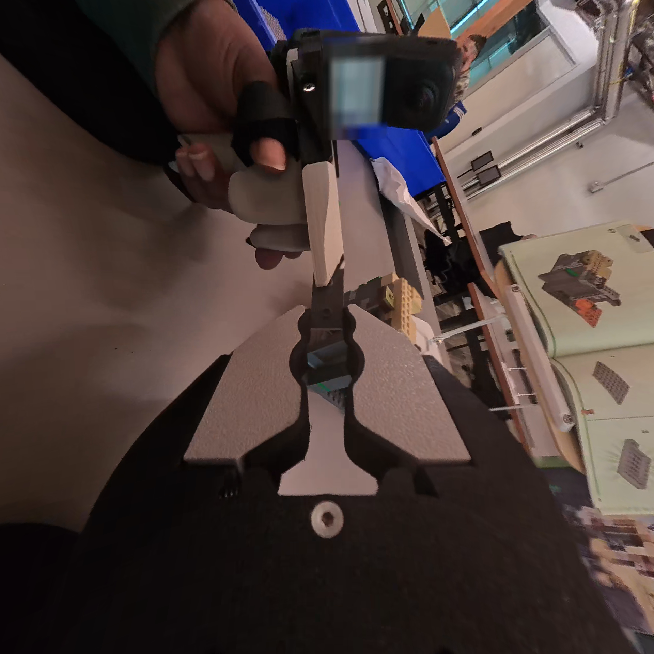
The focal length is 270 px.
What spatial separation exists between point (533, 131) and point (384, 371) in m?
6.131

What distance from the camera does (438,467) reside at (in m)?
0.062

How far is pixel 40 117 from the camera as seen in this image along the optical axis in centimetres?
15.8

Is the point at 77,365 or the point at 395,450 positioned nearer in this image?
the point at 395,450

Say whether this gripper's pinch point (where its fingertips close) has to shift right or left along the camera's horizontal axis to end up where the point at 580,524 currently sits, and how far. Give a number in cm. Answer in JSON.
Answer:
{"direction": "right", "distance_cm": 36.3}

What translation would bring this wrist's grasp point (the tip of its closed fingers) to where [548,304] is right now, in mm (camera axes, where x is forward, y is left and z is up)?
(249, -317, 24)

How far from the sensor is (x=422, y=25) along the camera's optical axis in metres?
2.530

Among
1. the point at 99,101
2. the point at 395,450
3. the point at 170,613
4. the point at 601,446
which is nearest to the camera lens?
the point at 170,613

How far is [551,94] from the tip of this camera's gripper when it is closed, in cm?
587.4

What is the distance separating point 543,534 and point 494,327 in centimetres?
197.3

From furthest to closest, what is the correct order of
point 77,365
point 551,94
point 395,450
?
point 551,94, point 77,365, point 395,450

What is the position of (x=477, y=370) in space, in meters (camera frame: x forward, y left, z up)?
(1.714, -0.942, -0.271)

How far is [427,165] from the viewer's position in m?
0.664

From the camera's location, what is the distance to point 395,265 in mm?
554

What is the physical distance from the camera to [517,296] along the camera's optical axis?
0.410 m

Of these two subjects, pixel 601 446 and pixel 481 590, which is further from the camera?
pixel 601 446

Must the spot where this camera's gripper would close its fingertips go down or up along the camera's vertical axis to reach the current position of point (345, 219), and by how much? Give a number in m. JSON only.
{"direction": "up", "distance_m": 0.164}

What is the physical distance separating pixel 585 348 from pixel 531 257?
6.05 inches

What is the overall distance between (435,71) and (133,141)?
200 millimetres

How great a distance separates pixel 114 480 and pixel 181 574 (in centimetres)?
2.9

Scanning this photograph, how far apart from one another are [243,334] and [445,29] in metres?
3.589

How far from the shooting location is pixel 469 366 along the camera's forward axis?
2.282 metres

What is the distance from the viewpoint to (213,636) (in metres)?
0.038

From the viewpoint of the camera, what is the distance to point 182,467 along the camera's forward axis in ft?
0.202

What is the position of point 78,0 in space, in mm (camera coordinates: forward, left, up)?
(167, 151, 199)

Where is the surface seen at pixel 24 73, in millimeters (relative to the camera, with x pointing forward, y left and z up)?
(157, 174, 145)

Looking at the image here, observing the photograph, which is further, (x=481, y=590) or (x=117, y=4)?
(x=117, y=4)
